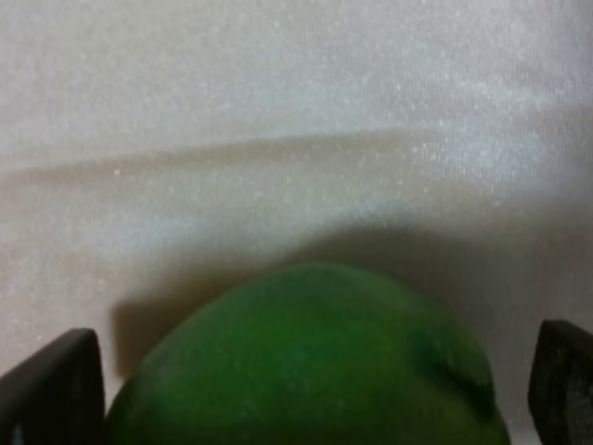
Input: What's the distance to point <562, 260> from the camera position, in cm?
Output: 12.9
Input: Tell me the distance from the viewpoint to point <314, 196>. I need it in cm.
Output: 12.1
Input: Along the viewing direction, how far away is point <461, 30>, in cm?
Output: 11.1
